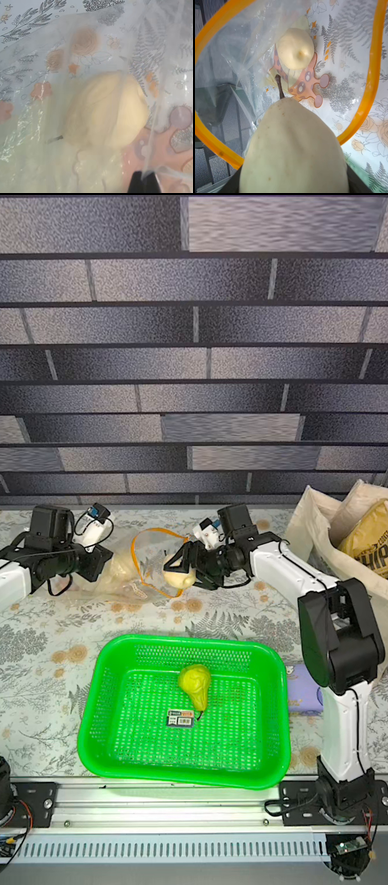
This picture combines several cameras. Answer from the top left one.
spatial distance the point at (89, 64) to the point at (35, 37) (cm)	8.4
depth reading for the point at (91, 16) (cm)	30.0
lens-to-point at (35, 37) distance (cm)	30.6
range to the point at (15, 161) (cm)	27.4
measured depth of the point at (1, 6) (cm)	32.7
